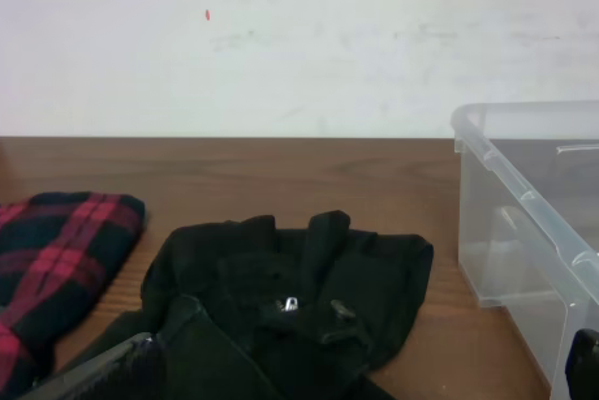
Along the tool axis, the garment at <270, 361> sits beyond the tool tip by 0.08 m.
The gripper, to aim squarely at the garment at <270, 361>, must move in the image down.
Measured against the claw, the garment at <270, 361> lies left.
